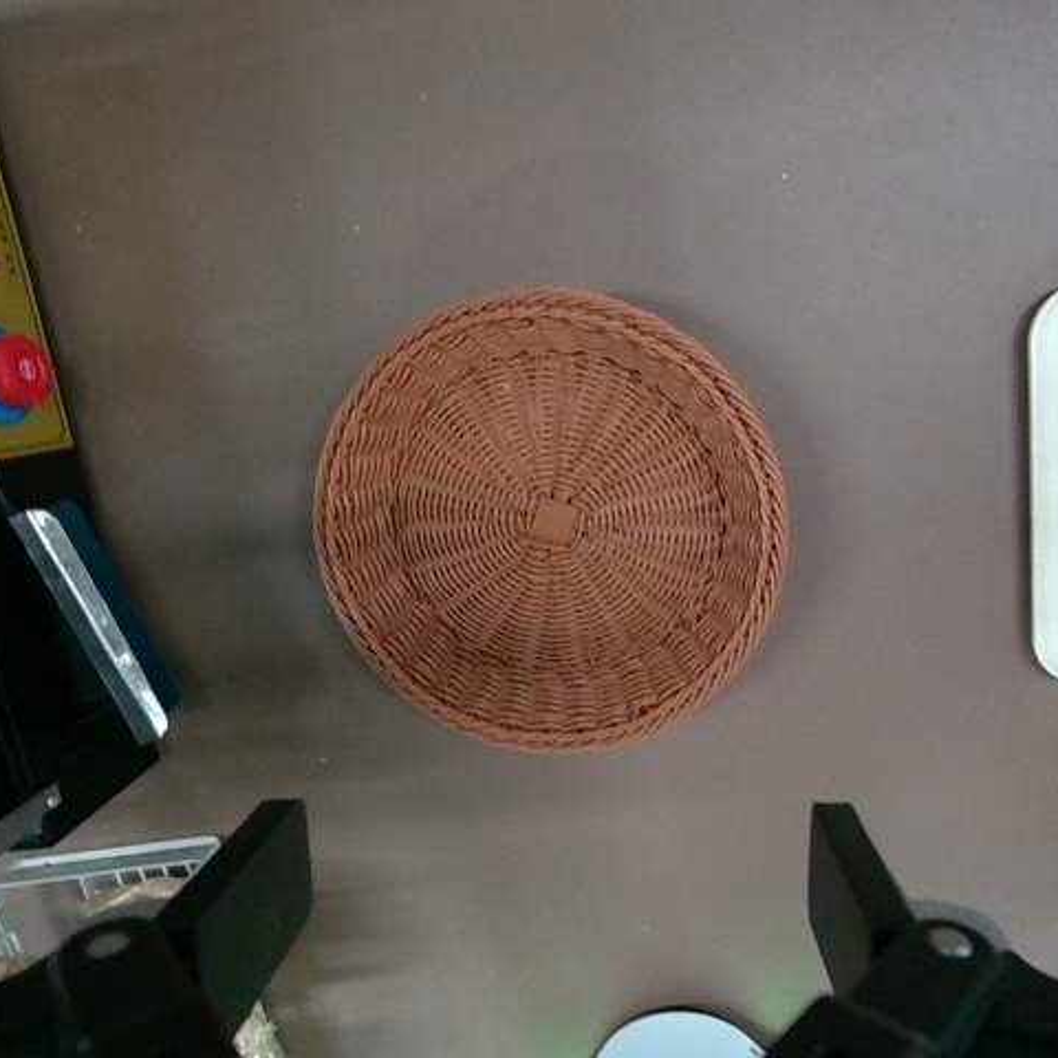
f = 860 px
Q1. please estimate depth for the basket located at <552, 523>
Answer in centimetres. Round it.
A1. Its depth is about 56 centimetres.

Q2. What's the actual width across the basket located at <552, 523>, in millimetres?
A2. I'd say 289 millimetres.

